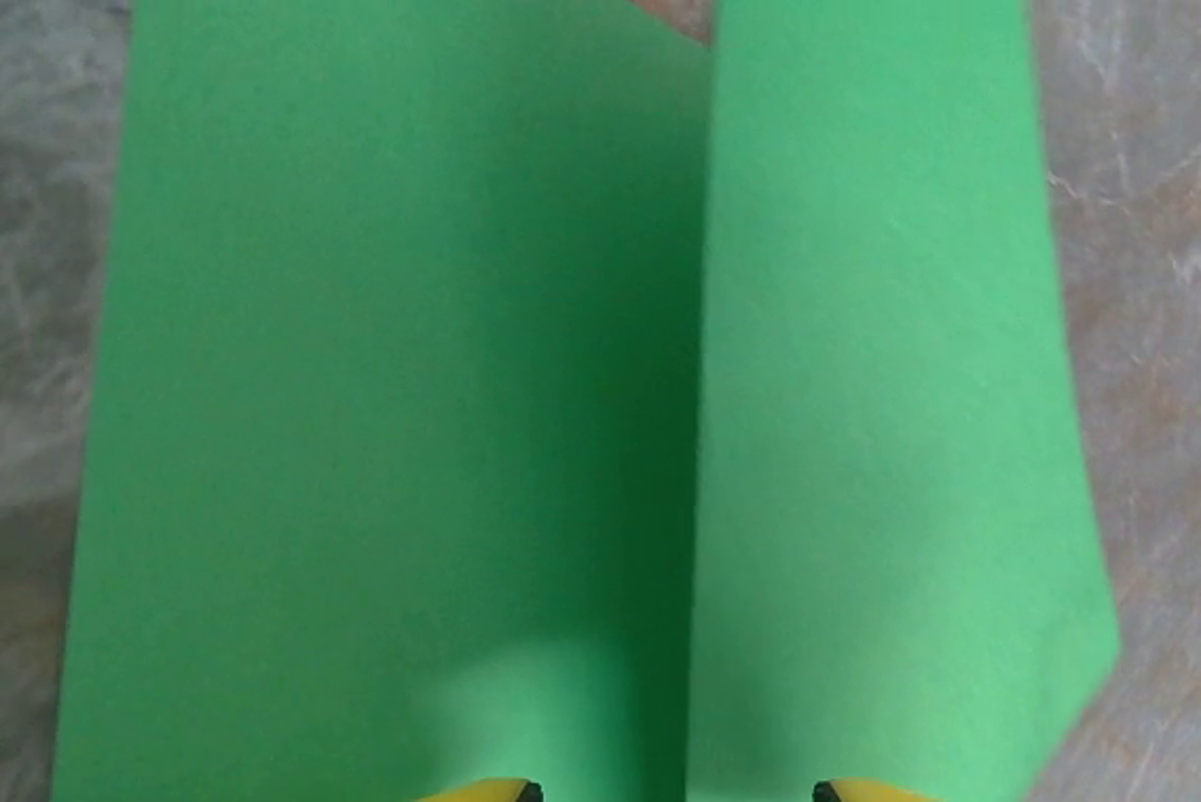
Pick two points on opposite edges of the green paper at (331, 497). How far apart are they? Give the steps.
True size ≈ 7.0 cm
Endpoints: (85, 490), (690, 509)
Size in the image = √((690 − 85)² + (509 − 490)²) = 605 px
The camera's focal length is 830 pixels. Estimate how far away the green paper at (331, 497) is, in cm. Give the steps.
Depth = focal length × true size / size in the image = 830 × 7.0 / 605 = 9.6 cm
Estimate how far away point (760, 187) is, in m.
0.11
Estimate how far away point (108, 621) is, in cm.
7.3
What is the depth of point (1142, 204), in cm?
20.5
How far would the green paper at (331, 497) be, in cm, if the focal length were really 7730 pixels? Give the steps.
Depth = focal length × true size / size in the image = 7730 × 7.0 / 605 = 89.4 cm
